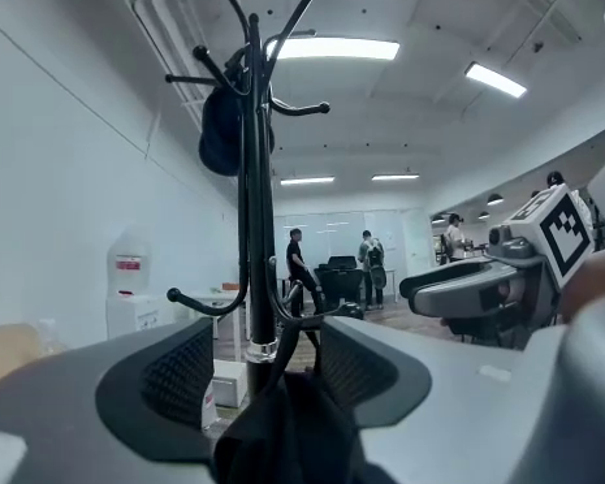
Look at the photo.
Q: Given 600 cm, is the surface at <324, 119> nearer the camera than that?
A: yes
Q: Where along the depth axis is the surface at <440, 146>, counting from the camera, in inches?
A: About 175.9 in from the camera.
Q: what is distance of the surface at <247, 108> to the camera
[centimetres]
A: Maybe 26.2 cm.
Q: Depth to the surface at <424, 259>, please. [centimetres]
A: Somewhere near 532.6 cm.
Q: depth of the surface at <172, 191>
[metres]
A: 1.838 m, roughly.
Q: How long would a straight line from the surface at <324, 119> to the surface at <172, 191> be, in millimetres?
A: My estimate is 2981 mm.
